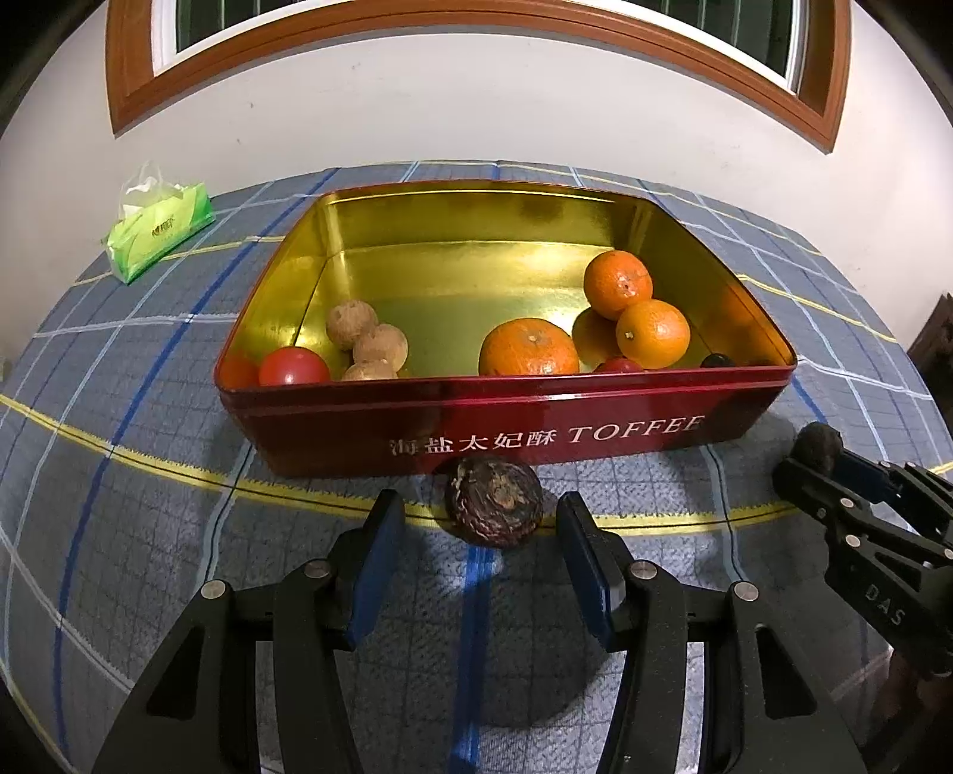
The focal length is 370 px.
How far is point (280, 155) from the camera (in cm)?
45.8
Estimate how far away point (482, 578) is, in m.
0.111
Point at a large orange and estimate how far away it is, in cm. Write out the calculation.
Pixel: (528, 345)
Endpoints: (482, 347), (573, 345)
Apparent size = √((573 - 482)² + (347 - 345)²) = 91 px
Actual size ≈ 3.6 cm
Depth = focal length × actual size / apparent size = 370 × 3.6 / 91 = 14.6 cm
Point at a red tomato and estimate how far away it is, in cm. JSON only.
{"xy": [289, 364], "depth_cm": 12.7}
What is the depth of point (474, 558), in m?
0.116
